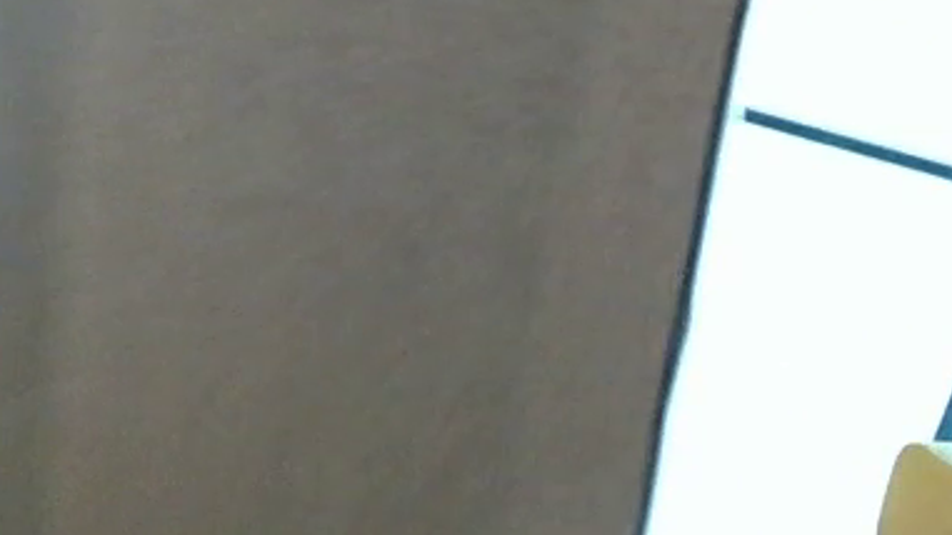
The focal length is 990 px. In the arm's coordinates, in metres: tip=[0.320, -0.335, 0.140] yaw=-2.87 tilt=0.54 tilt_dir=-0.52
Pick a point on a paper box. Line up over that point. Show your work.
Paper box: pixel (383, 78)
Where the gripper would land: (620, 242)
Error right in the image ≈ -0.055 m
Error up in the image ≈ 0.034 m
Image right, in the arm's axes = (cos(yaw), sin(yaw)) = (cos(-2.87), sin(-2.87)) = (-0.963, -0.268)
Image up, in the arm's axes = (-sin(yaw), cos(yaw)) = (0.268, -0.963)
Move = error right × image right + error up × image up = -0.055 × (-0.963, -0.268) + 0.034 × (0.268, -0.963) = (0.062, -0.018) m
Target = tip + move = (0.320, -0.335) + (0.062, -0.018) = (0.382, -0.353) m
Distance to move = √(0.062² + (-0.018)²) = 0.065 m
Already lined up (within 0.02 m)? 0.065 ≥ 0.02, so no
